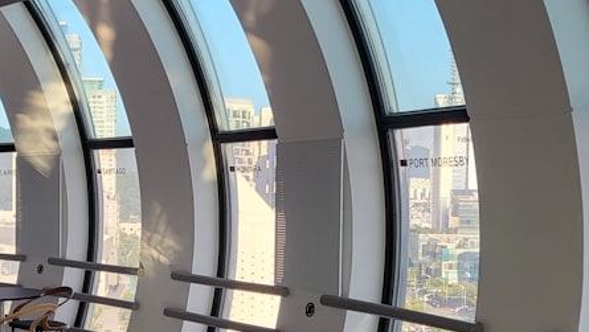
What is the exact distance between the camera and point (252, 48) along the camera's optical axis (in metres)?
7.92

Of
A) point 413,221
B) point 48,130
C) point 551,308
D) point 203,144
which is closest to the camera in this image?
point 551,308

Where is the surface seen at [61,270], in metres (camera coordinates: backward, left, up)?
(-11.35, 2.65, -1.19)

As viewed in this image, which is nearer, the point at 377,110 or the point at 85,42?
the point at 377,110

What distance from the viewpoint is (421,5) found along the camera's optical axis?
722 centimetres

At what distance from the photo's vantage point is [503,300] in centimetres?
605

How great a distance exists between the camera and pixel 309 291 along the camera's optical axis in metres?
7.97

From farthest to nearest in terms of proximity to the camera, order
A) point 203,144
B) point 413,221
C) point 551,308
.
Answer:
point 203,144 > point 413,221 > point 551,308

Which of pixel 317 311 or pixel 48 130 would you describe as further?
pixel 48 130

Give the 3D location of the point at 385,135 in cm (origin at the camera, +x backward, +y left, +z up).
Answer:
(-779, -67, 22)

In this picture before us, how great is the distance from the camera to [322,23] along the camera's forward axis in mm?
7531

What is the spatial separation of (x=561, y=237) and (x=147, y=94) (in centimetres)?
480

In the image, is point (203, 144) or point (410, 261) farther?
point (203, 144)

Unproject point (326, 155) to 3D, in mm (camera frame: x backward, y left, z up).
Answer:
(-7739, -232, 77)

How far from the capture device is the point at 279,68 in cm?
787

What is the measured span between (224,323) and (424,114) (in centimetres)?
276

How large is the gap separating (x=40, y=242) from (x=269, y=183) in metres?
3.58

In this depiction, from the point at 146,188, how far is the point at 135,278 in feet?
4.44

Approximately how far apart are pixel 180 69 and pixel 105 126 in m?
2.15

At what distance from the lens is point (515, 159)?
5928 mm

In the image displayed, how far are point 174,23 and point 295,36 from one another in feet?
6.79

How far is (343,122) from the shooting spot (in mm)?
7574

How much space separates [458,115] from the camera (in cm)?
701
